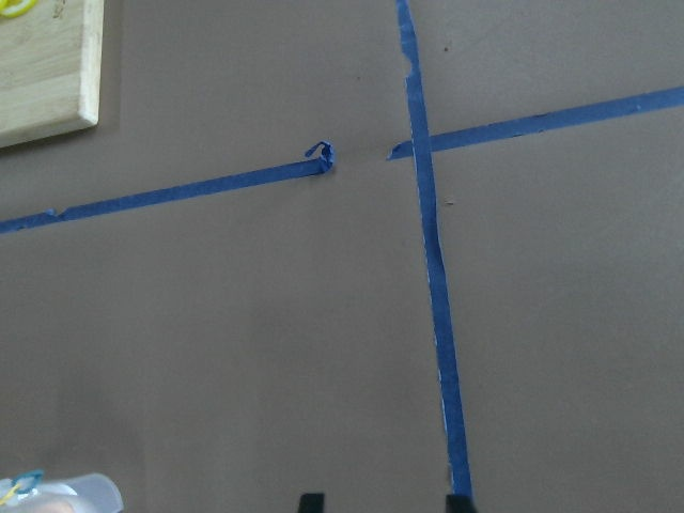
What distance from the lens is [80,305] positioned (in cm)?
33.9

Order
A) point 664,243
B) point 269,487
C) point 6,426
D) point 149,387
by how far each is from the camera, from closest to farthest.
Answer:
point 664,243 < point 269,487 < point 149,387 < point 6,426

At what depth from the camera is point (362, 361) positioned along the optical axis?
10.94 inches

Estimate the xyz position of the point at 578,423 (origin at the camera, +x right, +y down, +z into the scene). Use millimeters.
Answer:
(116, 83, 243)

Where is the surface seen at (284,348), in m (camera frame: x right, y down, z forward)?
(-0.035, 0.056, 0.292)

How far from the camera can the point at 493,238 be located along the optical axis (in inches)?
10.61

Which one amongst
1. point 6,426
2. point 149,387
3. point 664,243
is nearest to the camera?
point 664,243

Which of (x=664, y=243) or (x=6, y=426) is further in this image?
(x=6, y=426)

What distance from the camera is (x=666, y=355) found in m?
0.238

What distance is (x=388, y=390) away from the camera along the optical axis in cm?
27.1

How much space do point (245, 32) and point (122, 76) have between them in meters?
0.101

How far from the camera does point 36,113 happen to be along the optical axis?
1.180 ft

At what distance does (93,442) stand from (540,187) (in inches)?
12.36

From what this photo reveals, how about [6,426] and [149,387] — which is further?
[6,426]

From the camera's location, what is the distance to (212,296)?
0.312 metres

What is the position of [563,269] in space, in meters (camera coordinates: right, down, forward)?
(0.114, 0.008, 0.257)

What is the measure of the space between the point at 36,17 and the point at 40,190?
0.443 feet

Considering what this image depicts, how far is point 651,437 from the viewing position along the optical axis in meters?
0.234

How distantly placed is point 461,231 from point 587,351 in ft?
0.288

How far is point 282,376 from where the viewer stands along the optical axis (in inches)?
11.40

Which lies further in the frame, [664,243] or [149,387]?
[149,387]

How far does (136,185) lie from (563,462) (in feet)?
1.017

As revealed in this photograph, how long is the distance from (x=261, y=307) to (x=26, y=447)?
193 mm
